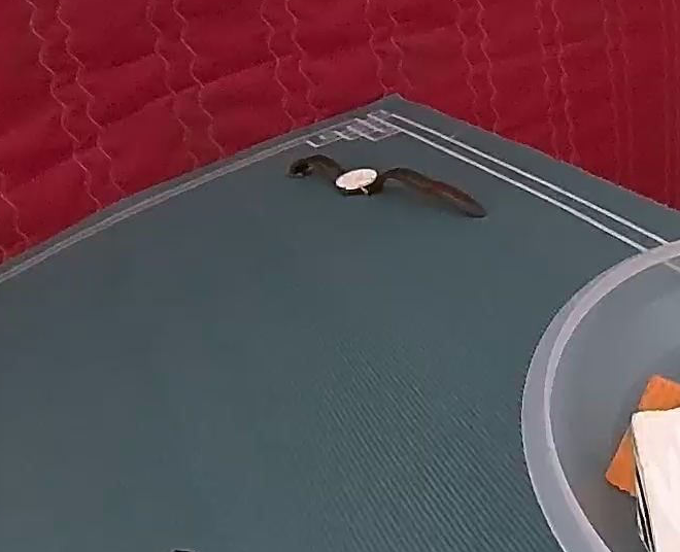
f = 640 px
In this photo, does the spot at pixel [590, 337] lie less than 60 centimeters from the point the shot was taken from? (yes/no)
yes
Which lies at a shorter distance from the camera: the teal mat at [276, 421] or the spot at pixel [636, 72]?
teal mat at [276, 421]
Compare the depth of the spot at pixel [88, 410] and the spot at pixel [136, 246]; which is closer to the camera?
spot at pixel [88, 410]
